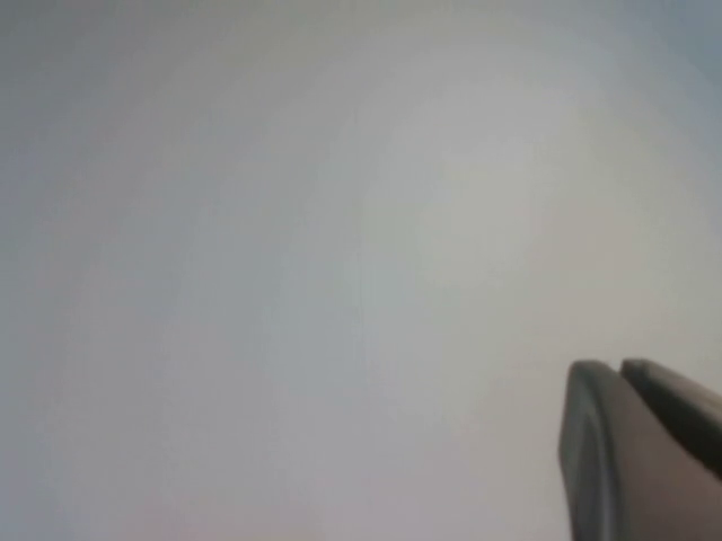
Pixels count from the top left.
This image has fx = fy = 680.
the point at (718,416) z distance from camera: 85 mm
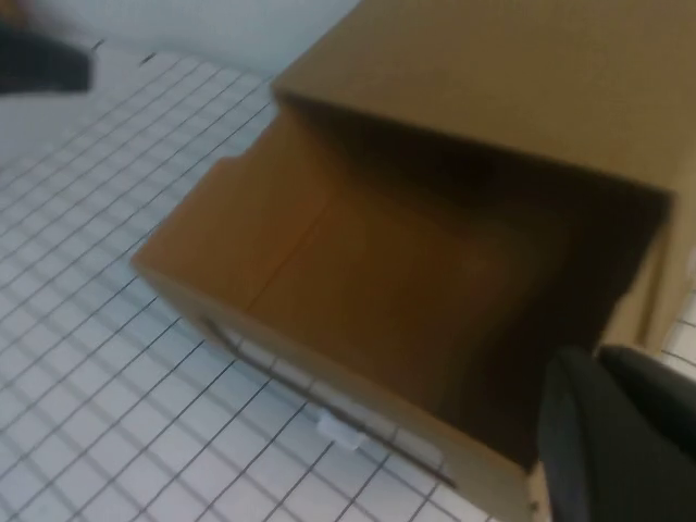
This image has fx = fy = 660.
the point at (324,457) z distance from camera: 590 mm
